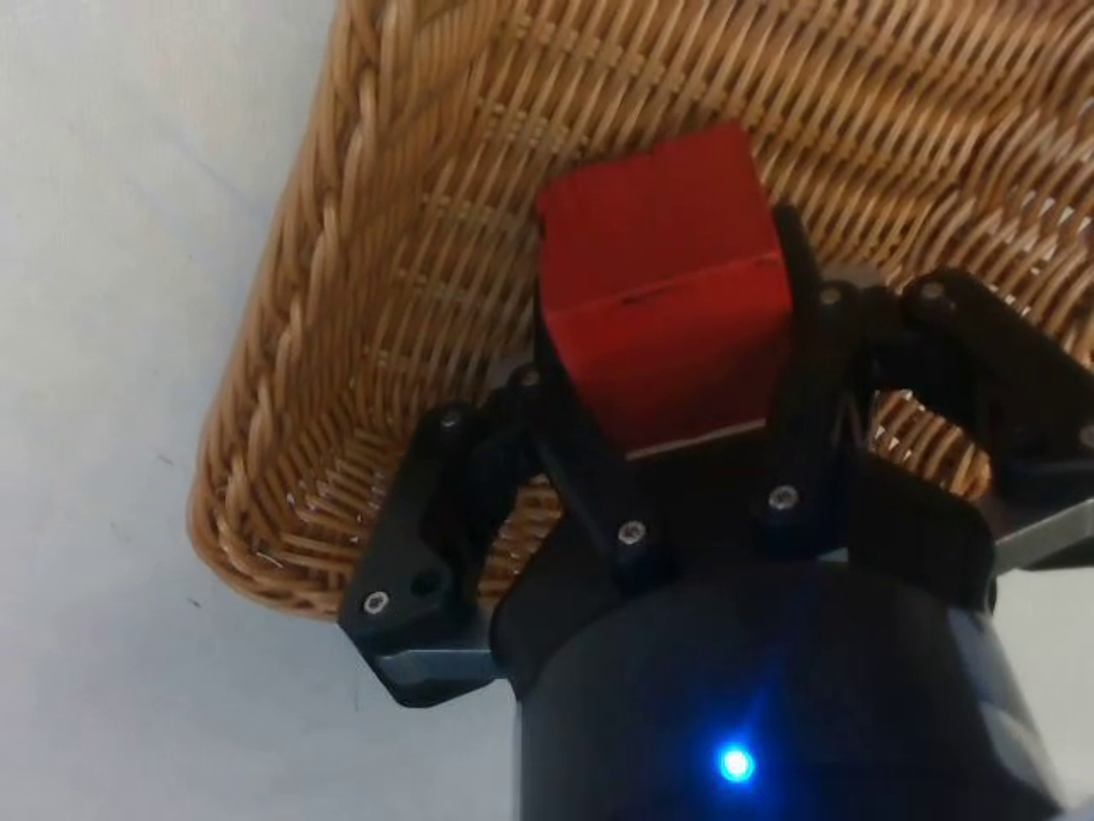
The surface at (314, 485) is 37 mm above the table.
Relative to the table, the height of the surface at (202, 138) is 0 mm.
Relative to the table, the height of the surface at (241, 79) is 0 mm.
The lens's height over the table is 246 mm.
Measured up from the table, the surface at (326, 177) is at 60 mm.
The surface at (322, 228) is 58 mm above the table.
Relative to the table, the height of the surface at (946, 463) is 57 mm.
